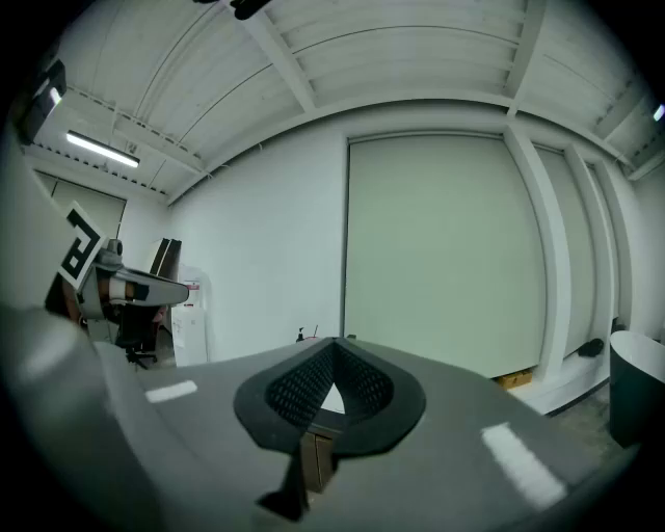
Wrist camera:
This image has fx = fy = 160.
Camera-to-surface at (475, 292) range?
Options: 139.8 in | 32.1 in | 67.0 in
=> 32.1 in
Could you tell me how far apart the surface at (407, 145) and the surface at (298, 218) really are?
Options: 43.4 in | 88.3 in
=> 43.4 in
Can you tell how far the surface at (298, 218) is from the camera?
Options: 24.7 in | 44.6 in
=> 44.6 in
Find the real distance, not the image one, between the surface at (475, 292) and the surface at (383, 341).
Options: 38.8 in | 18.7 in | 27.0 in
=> 27.0 in
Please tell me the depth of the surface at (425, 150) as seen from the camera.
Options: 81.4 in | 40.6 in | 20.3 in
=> 40.6 in
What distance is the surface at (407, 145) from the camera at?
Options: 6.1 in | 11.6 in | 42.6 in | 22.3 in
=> 42.6 in
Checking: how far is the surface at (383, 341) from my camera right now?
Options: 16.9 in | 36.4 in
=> 36.4 in
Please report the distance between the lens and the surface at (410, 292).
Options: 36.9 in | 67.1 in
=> 36.9 in
